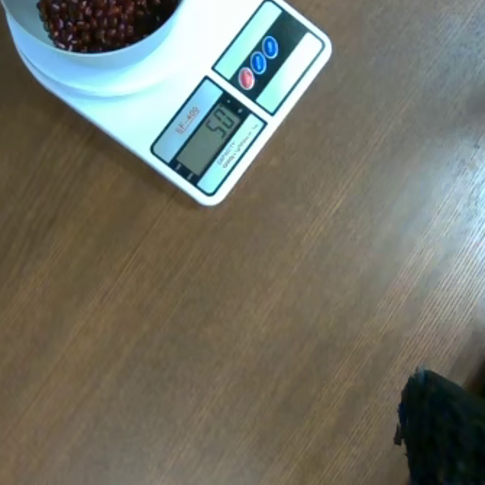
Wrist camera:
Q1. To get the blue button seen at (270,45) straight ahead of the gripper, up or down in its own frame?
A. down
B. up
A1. B

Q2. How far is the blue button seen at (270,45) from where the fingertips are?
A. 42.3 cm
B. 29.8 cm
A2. B

